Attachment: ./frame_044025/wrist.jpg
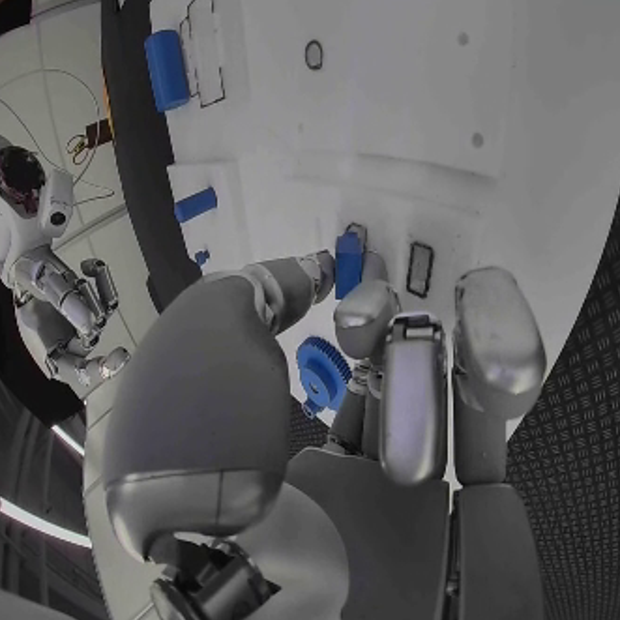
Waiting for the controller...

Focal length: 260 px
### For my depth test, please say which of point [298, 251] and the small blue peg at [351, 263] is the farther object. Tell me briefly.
The farther one is point [298, 251].

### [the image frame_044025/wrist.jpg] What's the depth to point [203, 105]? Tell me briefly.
Roughly 15 cm.

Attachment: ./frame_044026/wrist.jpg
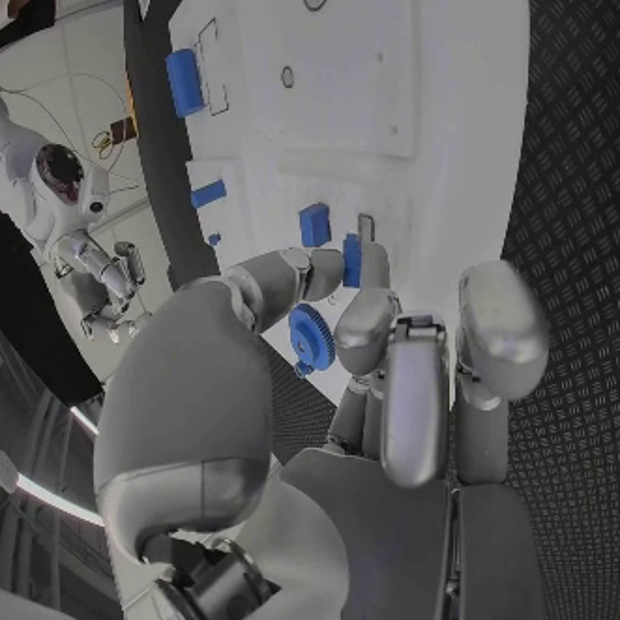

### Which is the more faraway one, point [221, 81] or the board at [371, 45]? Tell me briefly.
My answer is point [221, 81].

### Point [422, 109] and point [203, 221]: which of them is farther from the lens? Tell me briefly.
Point [203, 221].

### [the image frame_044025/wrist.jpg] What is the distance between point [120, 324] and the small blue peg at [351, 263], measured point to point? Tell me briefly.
The distance is about 193 cm.

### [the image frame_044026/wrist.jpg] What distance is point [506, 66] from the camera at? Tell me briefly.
Depth: 6 cm.

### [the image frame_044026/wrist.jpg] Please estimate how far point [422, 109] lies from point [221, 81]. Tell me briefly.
16 cm or so.

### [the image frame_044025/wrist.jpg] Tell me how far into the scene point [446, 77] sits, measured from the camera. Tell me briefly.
It's 7 cm away.

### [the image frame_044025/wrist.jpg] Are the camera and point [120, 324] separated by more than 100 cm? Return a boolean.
True

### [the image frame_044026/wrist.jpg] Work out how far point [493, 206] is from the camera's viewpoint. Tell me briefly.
Depth: 9 cm.

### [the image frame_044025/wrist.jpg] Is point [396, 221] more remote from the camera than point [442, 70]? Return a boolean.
True

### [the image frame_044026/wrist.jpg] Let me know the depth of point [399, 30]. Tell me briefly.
About 8 cm.

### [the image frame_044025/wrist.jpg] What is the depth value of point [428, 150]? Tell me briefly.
The camera is 9 cm from point [428, 150].

